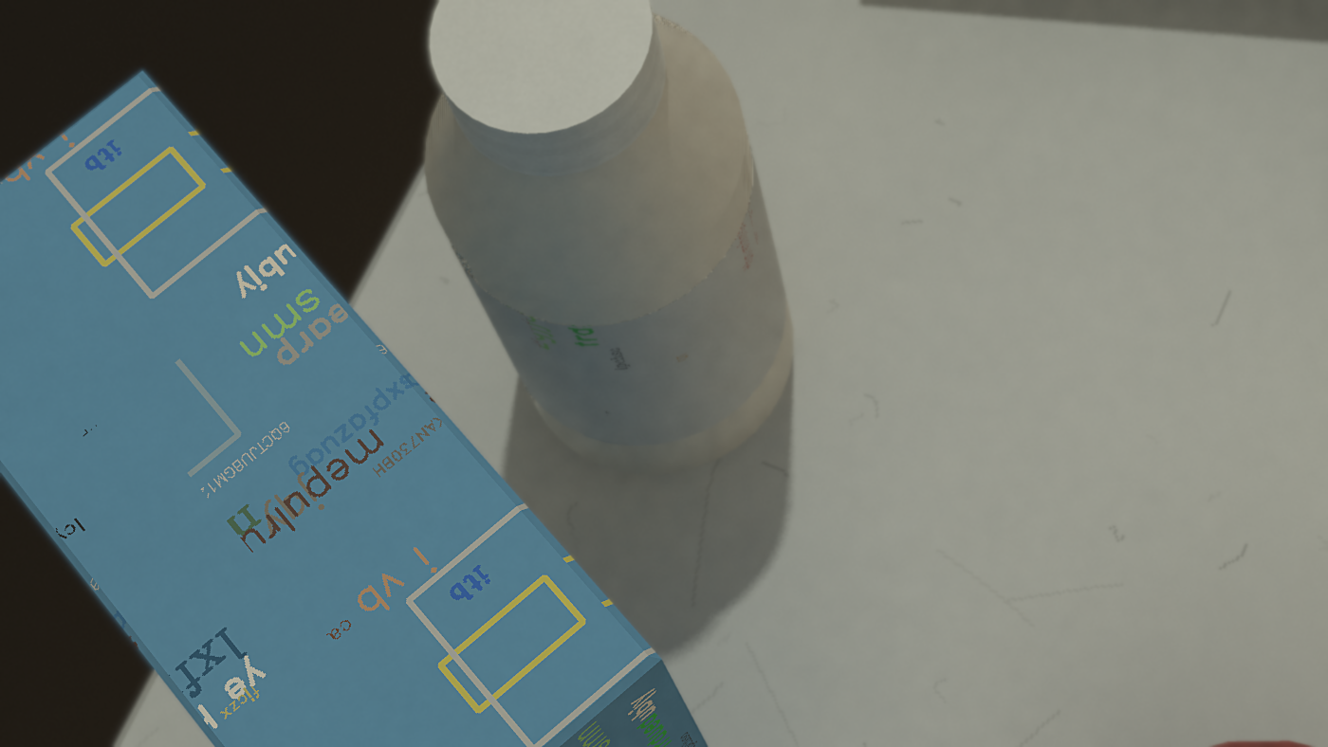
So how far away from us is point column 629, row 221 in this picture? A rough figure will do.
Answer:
About 36 cm from the camera.
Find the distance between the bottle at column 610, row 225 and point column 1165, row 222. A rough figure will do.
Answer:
Roughly 13 cm.
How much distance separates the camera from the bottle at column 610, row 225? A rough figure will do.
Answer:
I'd estimate 36 cm.
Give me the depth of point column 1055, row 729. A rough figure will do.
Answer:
I'd say 41 cm.
